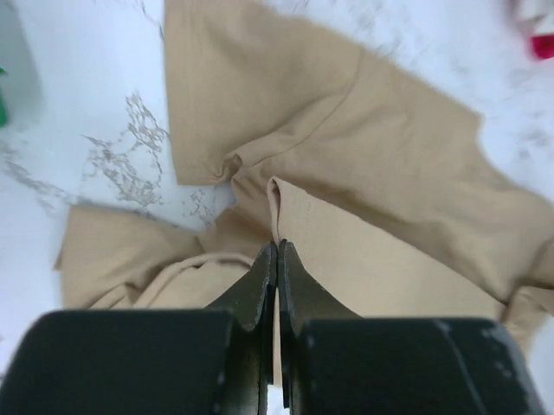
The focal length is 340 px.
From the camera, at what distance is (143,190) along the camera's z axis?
0.28 m

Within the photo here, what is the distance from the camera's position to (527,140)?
1.229 ft

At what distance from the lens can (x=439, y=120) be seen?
0.35 metres

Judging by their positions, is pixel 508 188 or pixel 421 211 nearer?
pixel 421 211

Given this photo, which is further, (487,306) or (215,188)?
(487,306)

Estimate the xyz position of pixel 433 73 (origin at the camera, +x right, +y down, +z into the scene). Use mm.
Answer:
(154, -138, 343)

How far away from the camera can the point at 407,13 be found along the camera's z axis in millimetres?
333

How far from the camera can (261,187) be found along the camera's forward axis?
275 millimetres

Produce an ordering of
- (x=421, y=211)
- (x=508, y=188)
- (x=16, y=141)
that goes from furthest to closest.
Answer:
(x=508, y=188), (x=421, y=211), (x=16, y=141)

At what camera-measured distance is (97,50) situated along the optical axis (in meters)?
0.27

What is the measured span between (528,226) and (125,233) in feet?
1.33

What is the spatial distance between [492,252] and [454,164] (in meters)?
0.10

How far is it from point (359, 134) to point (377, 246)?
112 mm

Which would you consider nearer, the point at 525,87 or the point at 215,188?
the point at 215,188

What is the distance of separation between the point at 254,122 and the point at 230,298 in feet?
0.78

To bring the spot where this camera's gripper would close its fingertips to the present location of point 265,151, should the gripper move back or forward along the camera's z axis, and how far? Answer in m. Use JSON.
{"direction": "forward", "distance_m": 0.129}

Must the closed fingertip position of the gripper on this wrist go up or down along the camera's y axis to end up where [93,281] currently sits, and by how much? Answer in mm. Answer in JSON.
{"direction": "down", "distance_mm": 38}

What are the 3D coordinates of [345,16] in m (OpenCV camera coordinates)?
(0.061, -0.182, 0.318)

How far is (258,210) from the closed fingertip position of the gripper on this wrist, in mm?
126

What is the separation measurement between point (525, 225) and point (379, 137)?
19.4 cm

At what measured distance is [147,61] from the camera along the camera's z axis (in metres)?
0.28

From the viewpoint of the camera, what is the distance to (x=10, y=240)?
0.26 metres

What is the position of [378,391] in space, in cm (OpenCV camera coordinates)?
(0.8, 1.6, 2.9)

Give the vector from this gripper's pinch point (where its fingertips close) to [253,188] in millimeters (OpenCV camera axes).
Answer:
(-22, -35, 128)

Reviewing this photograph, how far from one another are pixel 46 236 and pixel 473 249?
1.277 feet

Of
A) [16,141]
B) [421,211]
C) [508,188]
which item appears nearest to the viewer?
[16,141]

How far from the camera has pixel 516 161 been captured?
372 millimetres
